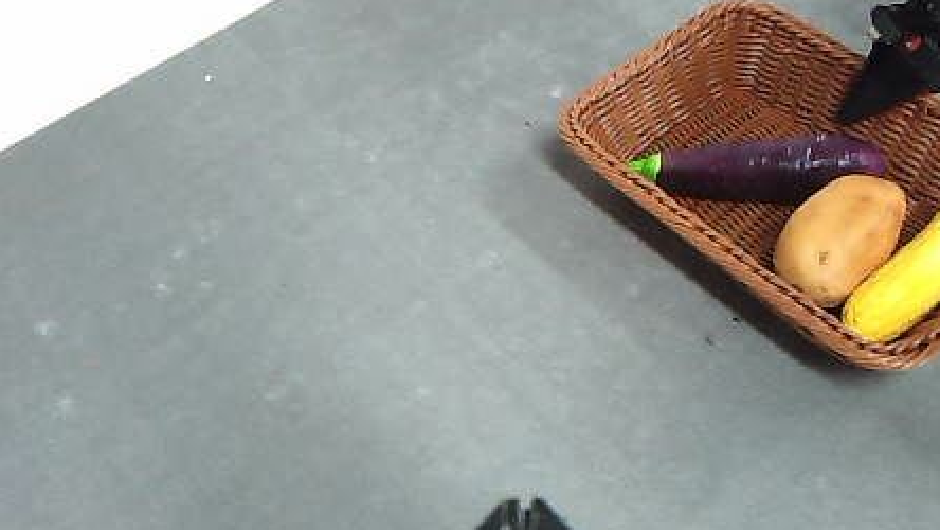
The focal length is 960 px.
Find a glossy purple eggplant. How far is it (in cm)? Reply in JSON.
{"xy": [771, 164], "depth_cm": 62.8}
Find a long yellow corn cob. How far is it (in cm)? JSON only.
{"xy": [928, 266], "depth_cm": 55.0}
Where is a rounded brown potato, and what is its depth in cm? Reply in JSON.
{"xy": [839, 240], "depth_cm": 56.7}
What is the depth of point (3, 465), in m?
0.612
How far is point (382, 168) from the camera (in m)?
0.731
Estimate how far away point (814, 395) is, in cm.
58.0
